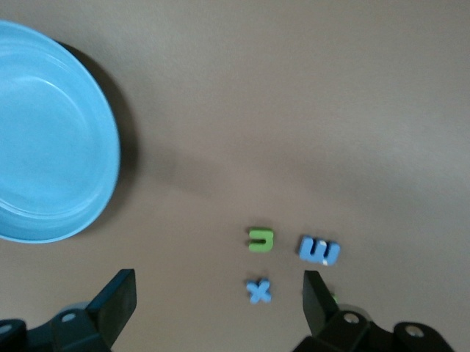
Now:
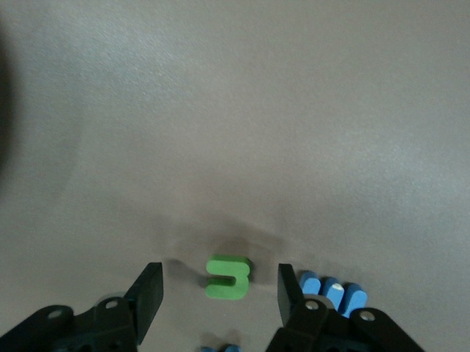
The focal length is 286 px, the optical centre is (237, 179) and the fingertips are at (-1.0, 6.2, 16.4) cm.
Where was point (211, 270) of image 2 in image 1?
[251, 236]
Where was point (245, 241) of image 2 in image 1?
[270, 219]
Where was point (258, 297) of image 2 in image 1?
[279, 250]
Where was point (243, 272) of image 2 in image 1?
[270, 236]
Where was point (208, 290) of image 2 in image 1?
[250, 246]
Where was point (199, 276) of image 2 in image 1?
[244, 238]
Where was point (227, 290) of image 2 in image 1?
[261, 246]
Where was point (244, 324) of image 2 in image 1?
[271, 265]
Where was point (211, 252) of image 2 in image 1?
[251, 226]
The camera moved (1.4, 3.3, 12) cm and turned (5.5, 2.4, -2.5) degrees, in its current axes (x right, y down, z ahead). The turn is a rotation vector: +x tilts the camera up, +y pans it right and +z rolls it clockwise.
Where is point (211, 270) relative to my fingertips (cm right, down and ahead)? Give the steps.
Same point in image 1: (251, 236)
Lens distortion: small
With the camera's turn undone = (251, 236) rotated by (-5.5, -2.4, 2.5) degrees = (236, 265)
Shift in x = 236 − 211 = 25 px
Pixels from centre = 236 − 237 = -1 px
Depth = (focal length × move right − pixels from centre × move ahead) ÷ shift = (286 × 1.4 − (-1) × 12) ÷ 25 = (400.4 − (-12)) ÷ 25 = 412.4 ÷ 25 = 16.5 cm
Right of the camera = (x − centre x) × depth ÷ focal length = (211 − 237) × 16.5 ÷ 286 = -1.5 cm
Down from the camera = (y − centre y) × depth ÷ focal length = (270 − 179) × 16.5 ÷ 286 = 5.2 cm
From the fingertips = (right, down, depth) − fingertips = (-1.5, 5.2, 16.5) − (-1.0, 6.2, 16.4) = (-0.5, -1.0, 0.1) cm
If I closed now, would that point be between the fingertips? yes
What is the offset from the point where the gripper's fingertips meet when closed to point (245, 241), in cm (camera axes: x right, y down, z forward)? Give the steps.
Same point in image 1: (270, 219)
Lens distortion: small
With the camera's turn undone = (270, 219) rotated by (-5.5, -2.4, 2.5) degrees = (256, 248)
Shift in x = 256 − 245 = 11 px
Pixels from centre = 256 − 237 = 19 px
Depth = (focal length × move right − pixels from centre × move ahead) ÷ shift = (286 × 1.4 − 19 × 12) ÷ 11 = (400.4 − 228) ÷ 11 = 172.4 ÷ 11 = 15.7 cm
Right of the camera = (x − centre x) × depth ÷ focal length = (245 − 237) × 15.7 ÷ 286 = 0.4 cm
Down from the camera = (y − centre y) × depth ÷ focal length = (241 − 179) × 15.7 ÷ 286 = 3.4 cm
From the fingertips = (right, down, depth) − fingertips = (0.4, 3.4, 15.7) − (-1.0, 6.2, 16.4) = (1.4, -2.8, -0.7) cm
If I closed now, would that point be between the fingertips? no
